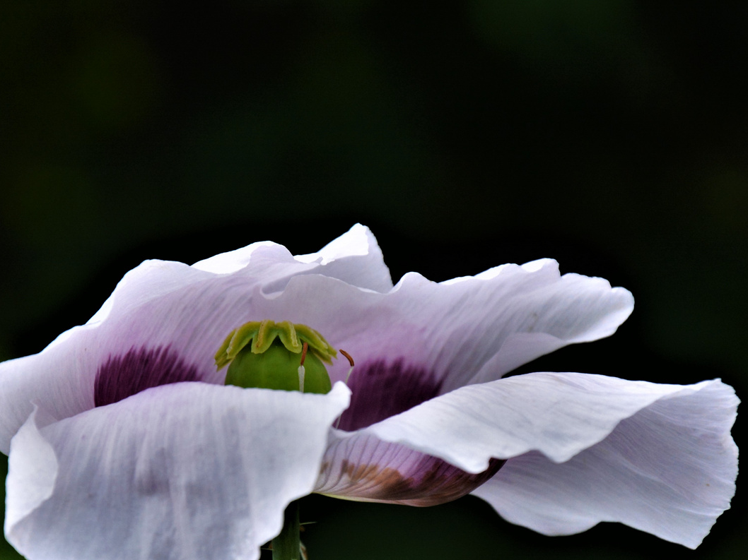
the green seed pod distance from lens = 24.7 cm
the poppy petal @ x=165, y=489 distance from viewpoint = 22.3 cm
